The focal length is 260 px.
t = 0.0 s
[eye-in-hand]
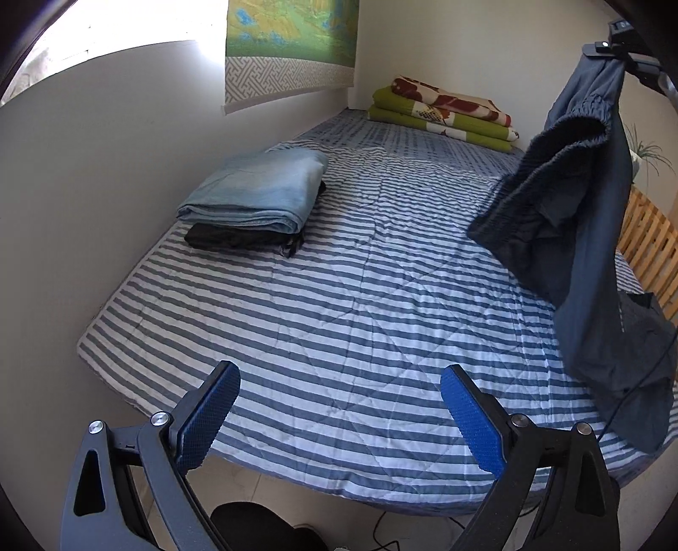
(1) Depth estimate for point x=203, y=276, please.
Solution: approximately 0.363m
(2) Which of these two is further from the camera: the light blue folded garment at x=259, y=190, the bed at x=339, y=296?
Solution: the light blue folded garment
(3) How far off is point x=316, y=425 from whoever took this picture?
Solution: approximately 0.229m
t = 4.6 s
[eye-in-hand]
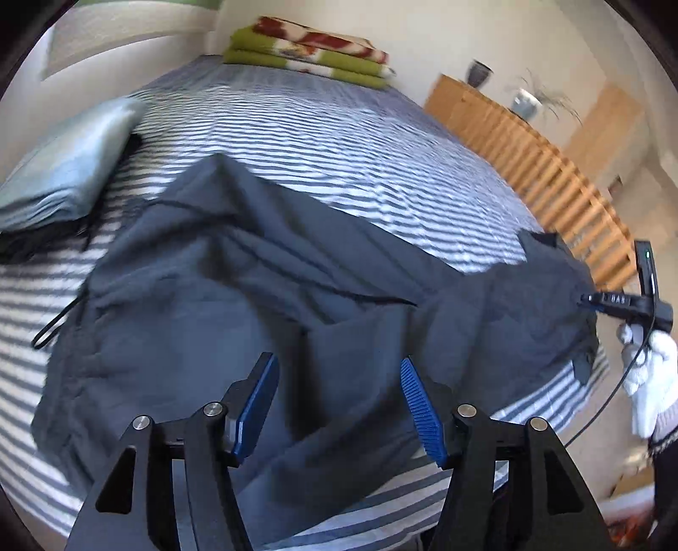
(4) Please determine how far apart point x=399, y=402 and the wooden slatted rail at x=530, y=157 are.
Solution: approximately 0.975m
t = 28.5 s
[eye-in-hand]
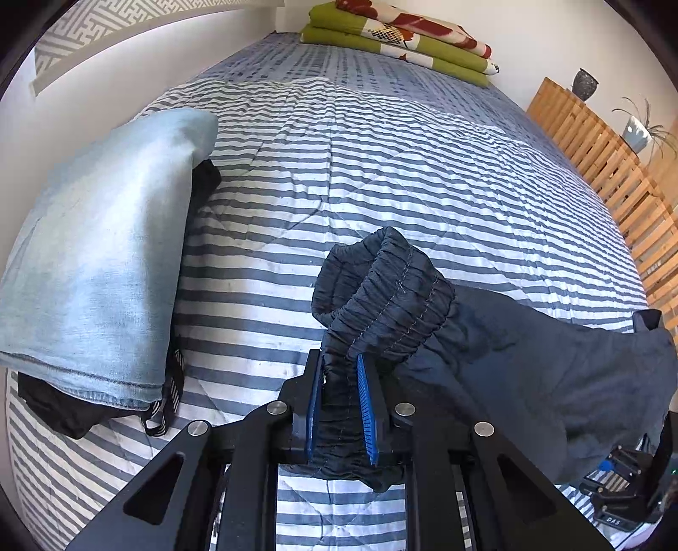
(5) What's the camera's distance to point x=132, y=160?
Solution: approximately 0.163m
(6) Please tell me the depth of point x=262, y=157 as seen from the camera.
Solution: approximately 0.329m
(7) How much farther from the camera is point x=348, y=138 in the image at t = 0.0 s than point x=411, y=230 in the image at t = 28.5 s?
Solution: 0.616m
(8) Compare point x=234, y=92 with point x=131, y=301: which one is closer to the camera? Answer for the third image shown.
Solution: point x=131, y=301
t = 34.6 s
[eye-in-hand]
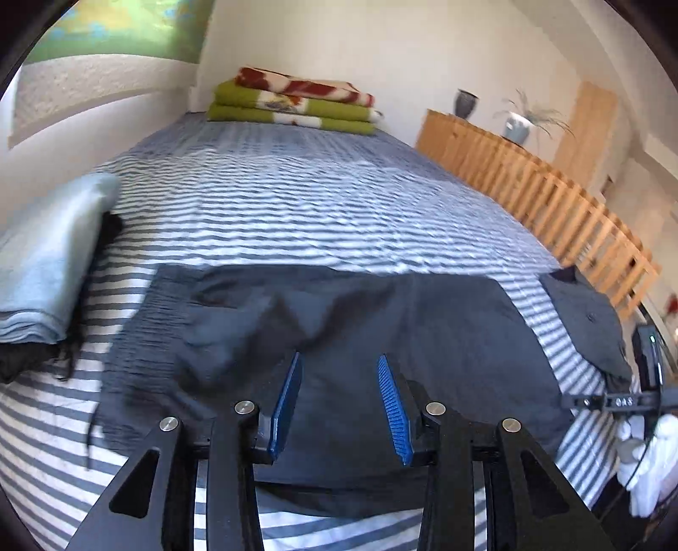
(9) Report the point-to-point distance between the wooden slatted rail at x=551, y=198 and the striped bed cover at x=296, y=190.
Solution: approximately 0.947m
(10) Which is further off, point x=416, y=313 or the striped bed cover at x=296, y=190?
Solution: the striped bed cover at x=296, y=190
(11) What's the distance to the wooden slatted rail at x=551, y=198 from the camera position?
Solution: approximately 0.718m
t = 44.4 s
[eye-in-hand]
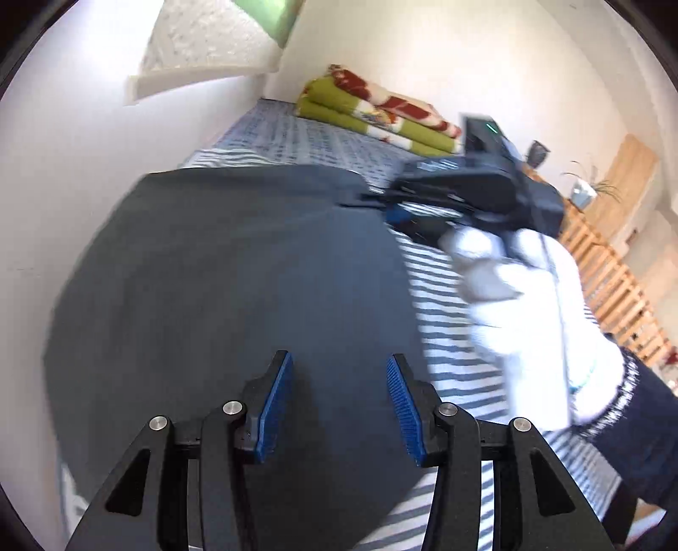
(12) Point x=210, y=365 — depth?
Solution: approximately 0.136m
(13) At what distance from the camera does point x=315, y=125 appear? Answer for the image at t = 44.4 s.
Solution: approximately 1.107m
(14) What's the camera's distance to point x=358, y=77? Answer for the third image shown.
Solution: approximately 0.624m
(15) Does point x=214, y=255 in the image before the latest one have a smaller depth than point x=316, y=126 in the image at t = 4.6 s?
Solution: yes
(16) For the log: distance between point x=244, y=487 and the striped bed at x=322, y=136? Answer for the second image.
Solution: approximately 0.516m
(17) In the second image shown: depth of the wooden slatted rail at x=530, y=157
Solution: approximately 0.661m
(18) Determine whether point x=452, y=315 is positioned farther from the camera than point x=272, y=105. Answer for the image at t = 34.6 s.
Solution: no
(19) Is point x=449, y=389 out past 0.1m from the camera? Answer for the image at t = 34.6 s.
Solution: yes
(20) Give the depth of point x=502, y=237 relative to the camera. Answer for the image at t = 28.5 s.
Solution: approximately 0.337m
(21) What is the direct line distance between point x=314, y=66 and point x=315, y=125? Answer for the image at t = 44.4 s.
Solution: approximately 0.612m
